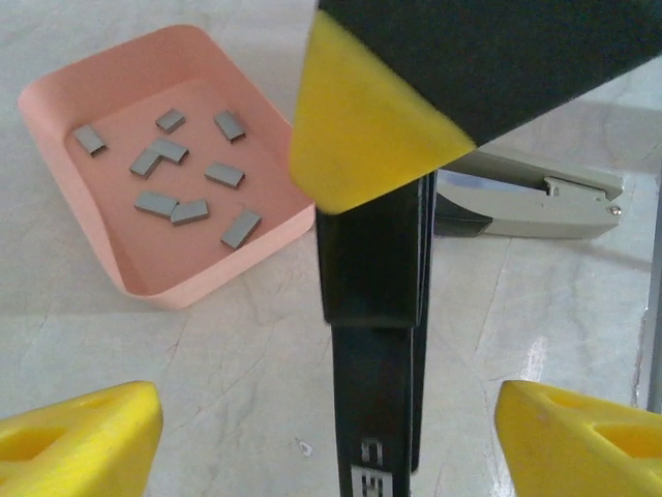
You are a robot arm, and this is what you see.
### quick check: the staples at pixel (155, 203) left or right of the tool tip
left

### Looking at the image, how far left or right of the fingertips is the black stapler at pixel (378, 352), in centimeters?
1.3 to the right

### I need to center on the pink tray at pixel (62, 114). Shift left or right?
left

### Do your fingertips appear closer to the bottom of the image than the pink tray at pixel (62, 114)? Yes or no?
yes

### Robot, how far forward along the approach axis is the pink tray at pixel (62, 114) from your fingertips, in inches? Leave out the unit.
8.9

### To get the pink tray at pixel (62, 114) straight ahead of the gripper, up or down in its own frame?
up

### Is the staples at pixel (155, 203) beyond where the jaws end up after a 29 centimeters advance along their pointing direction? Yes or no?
no

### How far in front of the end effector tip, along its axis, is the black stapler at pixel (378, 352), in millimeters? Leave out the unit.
18

